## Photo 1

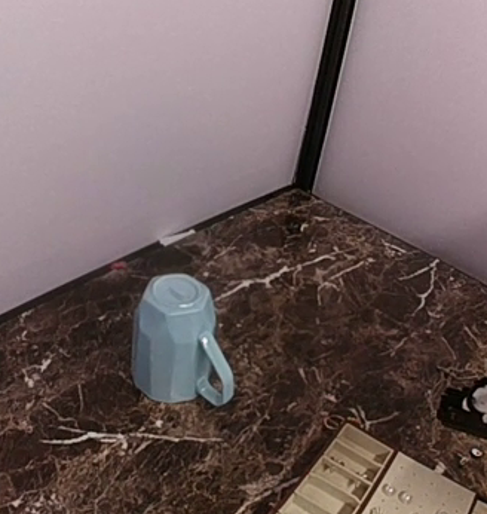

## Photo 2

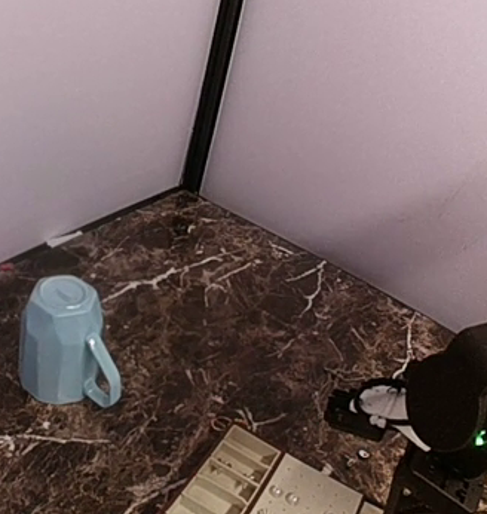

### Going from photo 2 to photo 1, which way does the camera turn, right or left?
left

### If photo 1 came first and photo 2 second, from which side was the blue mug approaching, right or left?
right

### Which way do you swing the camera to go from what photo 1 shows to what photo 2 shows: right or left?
right

